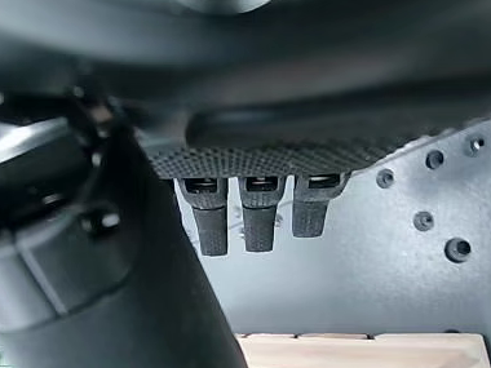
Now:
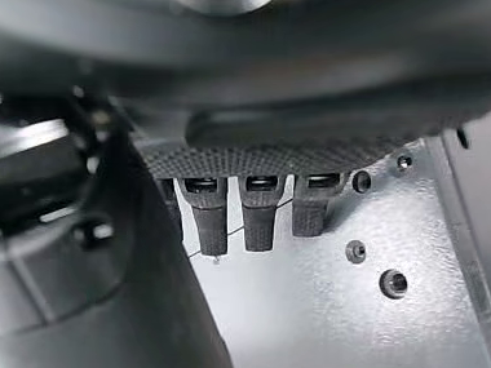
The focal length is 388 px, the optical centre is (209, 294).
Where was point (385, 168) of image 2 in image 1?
[457, 149]
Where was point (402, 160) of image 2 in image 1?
[475, 142]
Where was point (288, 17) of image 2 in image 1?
on the gripper
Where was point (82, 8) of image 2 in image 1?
on the gripper
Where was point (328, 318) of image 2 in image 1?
[394, 278]
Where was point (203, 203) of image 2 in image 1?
on the gripper
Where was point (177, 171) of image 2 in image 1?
on the gripper
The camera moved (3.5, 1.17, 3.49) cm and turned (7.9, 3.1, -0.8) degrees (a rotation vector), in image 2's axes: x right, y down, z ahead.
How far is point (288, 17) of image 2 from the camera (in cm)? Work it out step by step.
In image 1: it moves with the camera, so can't triangulate
Estimated depth ≈ 4.2 cm
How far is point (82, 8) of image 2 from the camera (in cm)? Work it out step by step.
In image 1: it moves with the camera, so can't triangulate
Estimated depth ≈ 4.0 cm
